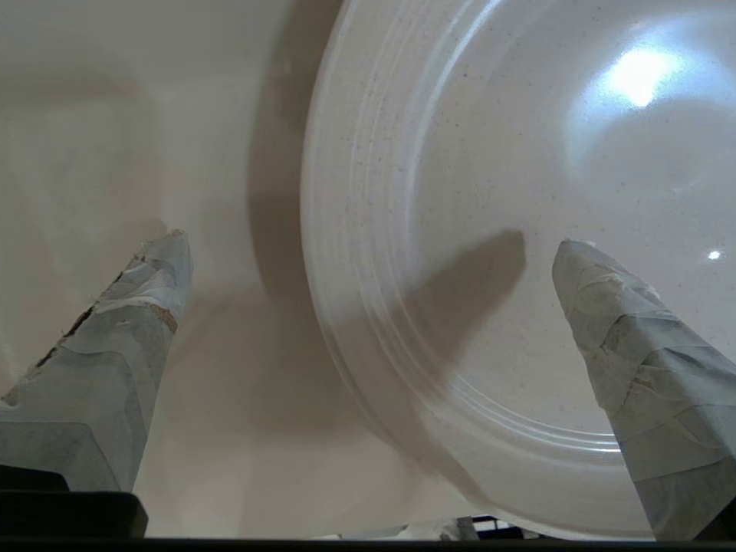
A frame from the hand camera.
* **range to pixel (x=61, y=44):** 12 centimetres.
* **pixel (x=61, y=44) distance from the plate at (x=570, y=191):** 14 centimetres.
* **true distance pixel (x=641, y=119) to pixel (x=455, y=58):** 6 centimetres.
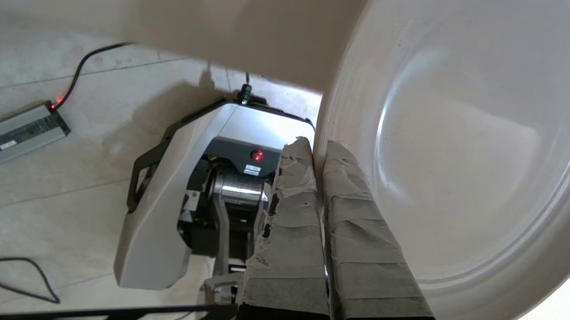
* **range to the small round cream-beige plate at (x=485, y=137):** 17 centimetres.
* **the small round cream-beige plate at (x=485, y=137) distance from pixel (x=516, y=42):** 4 centimetres.
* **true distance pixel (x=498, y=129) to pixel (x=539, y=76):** 3 centimetres.
